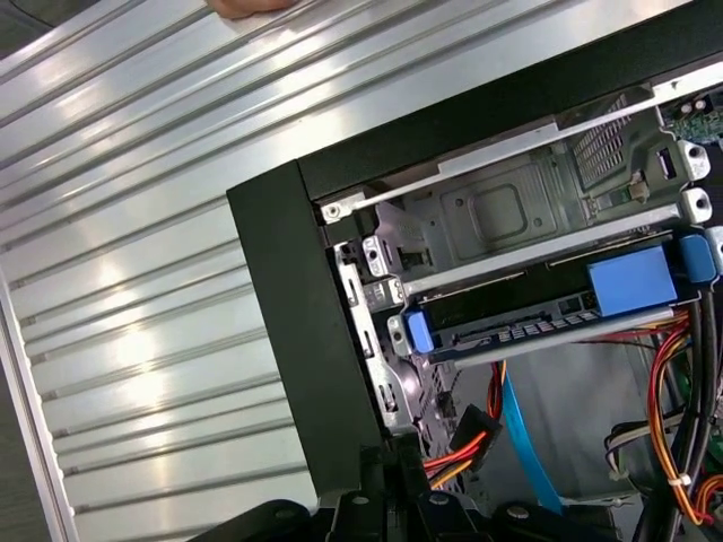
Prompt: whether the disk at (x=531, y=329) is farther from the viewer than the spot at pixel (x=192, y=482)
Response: No.

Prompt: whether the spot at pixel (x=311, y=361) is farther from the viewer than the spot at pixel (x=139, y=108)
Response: No.

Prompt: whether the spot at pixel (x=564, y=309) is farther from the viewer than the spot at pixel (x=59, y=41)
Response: No.

